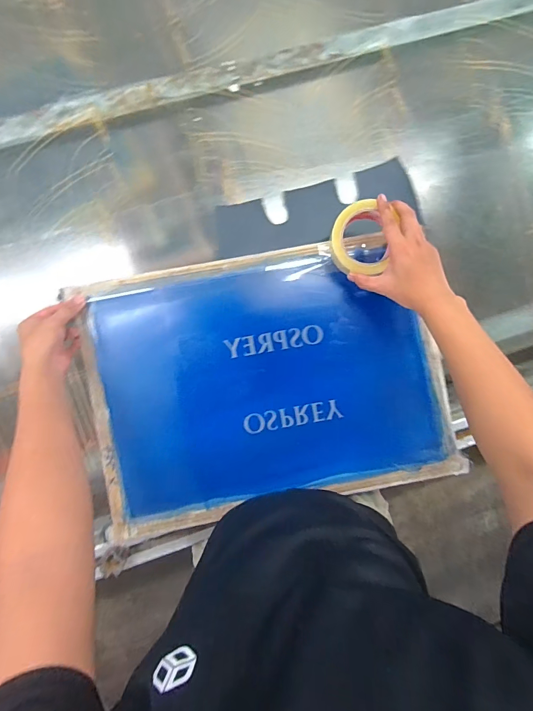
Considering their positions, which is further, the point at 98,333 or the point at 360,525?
the point at 98,333

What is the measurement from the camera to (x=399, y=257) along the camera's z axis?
501 mm

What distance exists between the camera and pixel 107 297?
572mm

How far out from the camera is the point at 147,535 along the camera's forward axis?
1.893ft

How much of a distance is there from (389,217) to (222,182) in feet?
0.912

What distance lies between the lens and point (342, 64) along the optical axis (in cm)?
61.9

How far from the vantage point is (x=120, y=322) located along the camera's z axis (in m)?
0.578

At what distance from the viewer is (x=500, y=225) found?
2.171ft

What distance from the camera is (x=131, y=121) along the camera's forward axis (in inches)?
23.13

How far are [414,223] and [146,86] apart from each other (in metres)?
0.474

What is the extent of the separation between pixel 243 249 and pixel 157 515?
46.1cm

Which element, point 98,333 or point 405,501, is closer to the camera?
point 98,333

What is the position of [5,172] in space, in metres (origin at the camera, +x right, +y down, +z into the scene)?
(-0.402, -0.281, 0.569)

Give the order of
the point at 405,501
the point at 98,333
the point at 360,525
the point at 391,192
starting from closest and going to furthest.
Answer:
the point at 360,525
the point at 98,333
the point at 391,192
the point at 405,501

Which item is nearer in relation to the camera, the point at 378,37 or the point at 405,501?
the point at 378,37

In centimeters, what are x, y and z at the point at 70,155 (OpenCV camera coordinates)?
(-30.6, -31.2, 57.8)

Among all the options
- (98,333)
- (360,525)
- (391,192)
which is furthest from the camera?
(391,192)

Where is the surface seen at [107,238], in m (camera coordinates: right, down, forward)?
(-0.259, -0.191, 0.604)

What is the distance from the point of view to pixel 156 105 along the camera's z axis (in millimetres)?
594

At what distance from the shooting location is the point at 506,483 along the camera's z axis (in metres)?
0.372

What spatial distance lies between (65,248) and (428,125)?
65.9cm

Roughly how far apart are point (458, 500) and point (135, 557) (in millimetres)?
1254

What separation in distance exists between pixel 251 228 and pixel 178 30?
0.319m
